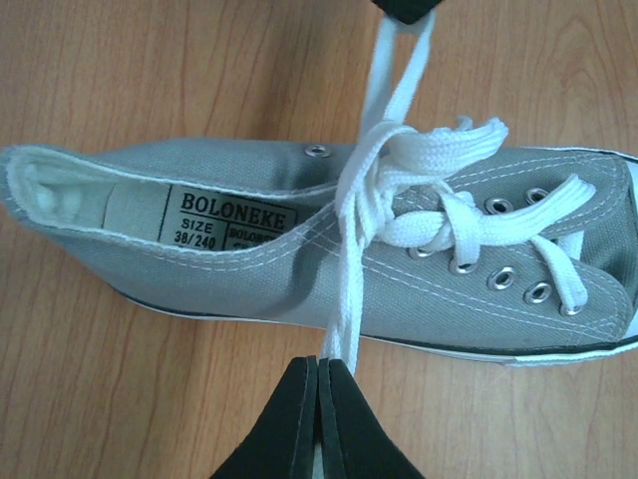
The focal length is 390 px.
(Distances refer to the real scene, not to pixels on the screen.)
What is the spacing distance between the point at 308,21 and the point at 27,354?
190 mm

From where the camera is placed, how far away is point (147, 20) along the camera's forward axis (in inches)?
6.98

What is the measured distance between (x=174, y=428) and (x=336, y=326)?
0.103 meters

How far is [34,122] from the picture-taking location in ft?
0.545

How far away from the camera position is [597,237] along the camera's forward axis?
0.456 ft

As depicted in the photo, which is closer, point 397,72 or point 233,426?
point 233,426

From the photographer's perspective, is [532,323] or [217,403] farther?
[217,403]

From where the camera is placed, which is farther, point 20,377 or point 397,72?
point 397,72

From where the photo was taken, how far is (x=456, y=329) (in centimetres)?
13.6

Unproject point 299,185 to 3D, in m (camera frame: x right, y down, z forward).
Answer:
(-0.005, -0.017, 0.118)

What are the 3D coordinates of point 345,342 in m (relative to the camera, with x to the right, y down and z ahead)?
(0.007, 0.024, 0.094)

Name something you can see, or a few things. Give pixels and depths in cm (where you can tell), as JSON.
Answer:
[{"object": "white lace", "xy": [345, 248]}, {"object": "half-formed knot", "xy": [384, 188], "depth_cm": 10.1}]

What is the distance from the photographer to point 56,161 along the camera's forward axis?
0.102 m

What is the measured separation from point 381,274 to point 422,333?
0.032 m

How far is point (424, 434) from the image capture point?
0.166 meters

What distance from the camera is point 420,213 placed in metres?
0.110

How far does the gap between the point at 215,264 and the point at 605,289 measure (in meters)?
0.131

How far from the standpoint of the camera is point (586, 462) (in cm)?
17.1
